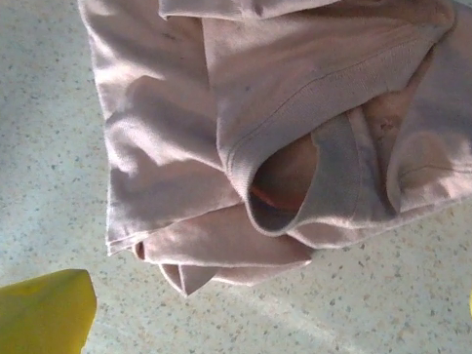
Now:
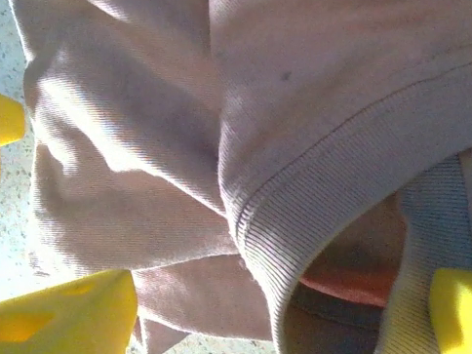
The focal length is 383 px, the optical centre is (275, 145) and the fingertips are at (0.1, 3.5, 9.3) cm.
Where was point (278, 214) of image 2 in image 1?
[246, 151]
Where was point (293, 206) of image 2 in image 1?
[254, 147]
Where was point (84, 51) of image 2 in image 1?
[141, 100]
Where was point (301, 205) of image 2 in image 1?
[258, 145]
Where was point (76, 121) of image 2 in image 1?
[136, 142]
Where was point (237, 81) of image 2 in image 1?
[223, 95]
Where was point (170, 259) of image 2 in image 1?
[195, 210]
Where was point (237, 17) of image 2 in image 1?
[221, 65]
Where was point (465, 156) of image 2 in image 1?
[350, 117]
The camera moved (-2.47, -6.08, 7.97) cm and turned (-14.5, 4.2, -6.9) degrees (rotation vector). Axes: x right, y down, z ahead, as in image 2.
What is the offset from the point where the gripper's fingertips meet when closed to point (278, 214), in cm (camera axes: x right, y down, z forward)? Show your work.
In image 1: (246, 151)
Lens distortion: small
Corrected for the turn = (246, 151) rotated by (14.5, -4.2, 6.9) degrees = (222, 47)
Shift in y = 47 − 214 = -167 px
Pixels from centre = 47 − 145 = -98 px
Depth = (focal length × move down − pixels from centre × move ahead) ÷ shift = (383 × (-6.08) − (-98) × 7.97) ÷ (-167) = (-2328.64 − (-781.06)) ÷ (-167) = -1547.58 ÷ (-167) = 9.3 cm
Right of the camera = (x − centre x) × depth ÷ focal length = (278 − 275) × 9.3 ÷ 383 = 0.1 cm
Down from the camera = (y − centre y) × depth ÷ focal length = (214 − 145) × 9.3 ÷ 383 = 1.7 cm
From the fingertips = (right, down, depth) − fingertips = (0.1, 1.7, 9.3) − (0.1, 3.5, 9.3) = (0.0, -1.8, 0.0) cm
Between the fingers? maybe
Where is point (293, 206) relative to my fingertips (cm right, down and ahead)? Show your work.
In image 1: (254, 147)
Lens distortion: small
Corrected for the turn = (254, 147) rotated by (14.5, -4.2, 6.9) degrees = (230, 44)
Shift in y = 44 − 206 = -162 px
Pixels from centre = 44 − 145 = -101 px
Depth = (focal length × move down − pixels from centre × move ahead) ÷ shift = (383 × (-6.08) − (-101) × 7.97) ÷ (-162) = (-2328.64 − (-804.97)) ÷ (-162) = -1523.67 ÷ (-162) = 9.4 cm
Right of the camera = (x − centre x) × depth ÷ focal length = (293 − 275) × 9.4 ÷ 383 = 0.4 cm
Down from the camera = (y − centre y) × depth ÷ focal length = (206 − 145) × 9.4 ÷ 383 = 1.5 cm
From the fingertips = (right, down, depth) − fingertips = (0.4, 1.5, 9.4) − (0.1, 3.5, 9.3) = (0.3, -2.0, 0.1) cm
Between the fingers? maybe
